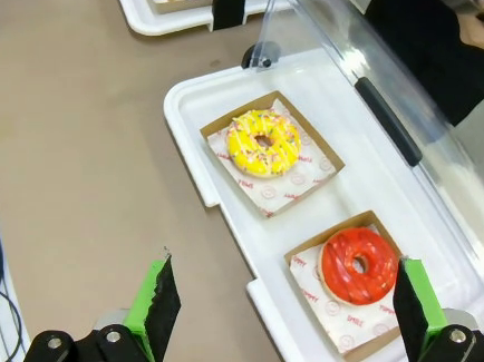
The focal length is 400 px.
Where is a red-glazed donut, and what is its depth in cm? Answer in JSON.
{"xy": [355, 247], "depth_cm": 45.2}
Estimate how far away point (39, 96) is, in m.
0.507
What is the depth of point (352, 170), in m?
0.538
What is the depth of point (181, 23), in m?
0.586
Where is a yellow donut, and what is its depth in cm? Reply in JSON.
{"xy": [262, 139], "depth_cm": 50.9}
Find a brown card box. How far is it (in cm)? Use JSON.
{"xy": [364, 219], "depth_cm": 48.0}
